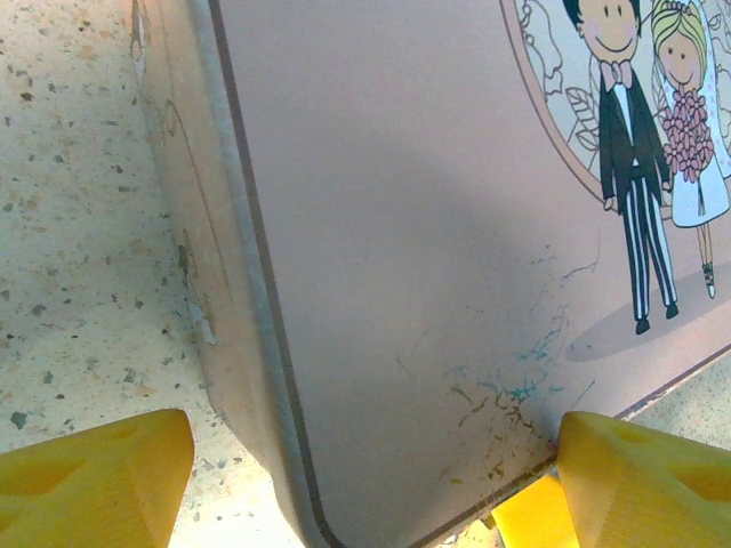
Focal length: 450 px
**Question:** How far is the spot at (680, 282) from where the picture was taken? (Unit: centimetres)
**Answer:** It's about 12.1 cm away.

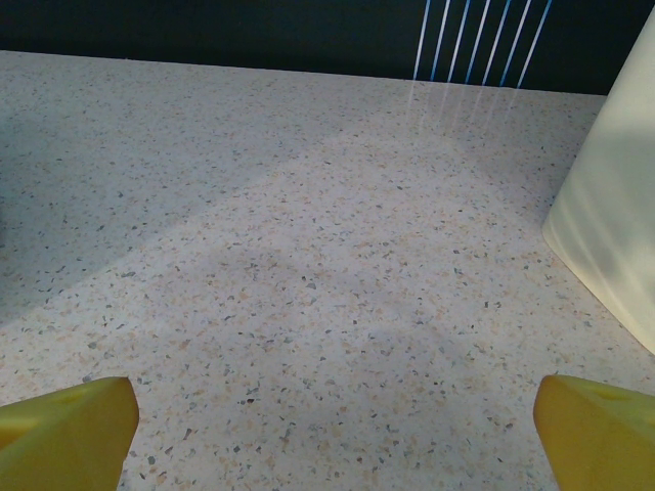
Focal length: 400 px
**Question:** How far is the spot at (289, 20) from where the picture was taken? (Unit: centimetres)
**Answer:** It's about 40.5 cm away.

